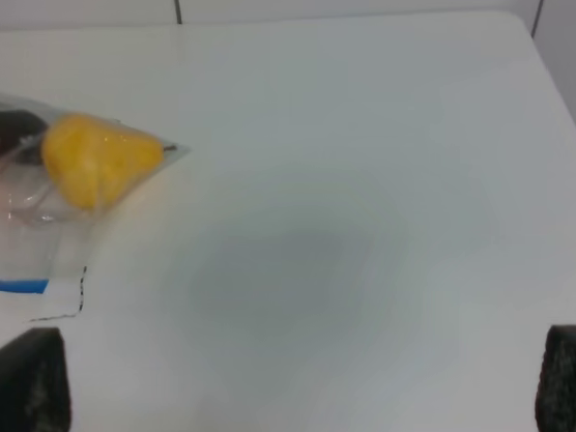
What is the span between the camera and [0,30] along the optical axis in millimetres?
719

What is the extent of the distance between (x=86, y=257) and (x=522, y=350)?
32.5cm

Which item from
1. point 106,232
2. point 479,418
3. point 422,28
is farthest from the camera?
point 422,28

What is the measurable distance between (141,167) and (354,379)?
9.51 inches

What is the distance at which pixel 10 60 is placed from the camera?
67.8 cm

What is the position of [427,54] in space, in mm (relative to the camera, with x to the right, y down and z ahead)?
(144, -167, 648)

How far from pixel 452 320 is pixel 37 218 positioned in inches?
13.22

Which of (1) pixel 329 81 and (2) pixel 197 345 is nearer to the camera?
(2) pixel 197 345

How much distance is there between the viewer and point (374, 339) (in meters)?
0.428

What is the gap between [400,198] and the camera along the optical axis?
0.514 m

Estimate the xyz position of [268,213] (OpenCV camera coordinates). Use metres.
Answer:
(-0.016, -0.002, 0.510)

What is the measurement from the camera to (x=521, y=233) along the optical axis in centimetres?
48.3

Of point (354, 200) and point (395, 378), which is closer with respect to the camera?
point (395, 378)

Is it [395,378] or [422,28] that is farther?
[422,28]

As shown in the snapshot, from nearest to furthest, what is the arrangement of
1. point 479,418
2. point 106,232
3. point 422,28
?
point 479,418 → point 106,232 → point 422,28

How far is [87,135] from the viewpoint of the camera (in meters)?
0.481

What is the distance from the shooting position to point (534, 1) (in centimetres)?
70.0

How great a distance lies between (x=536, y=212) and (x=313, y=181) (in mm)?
179

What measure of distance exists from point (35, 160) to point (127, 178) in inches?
3.52

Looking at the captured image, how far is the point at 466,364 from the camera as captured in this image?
41.2cm

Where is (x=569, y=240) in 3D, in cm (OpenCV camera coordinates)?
(21.1, 1.9, 47.6)

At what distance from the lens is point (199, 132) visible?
58.4cm

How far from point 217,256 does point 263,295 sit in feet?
0.175
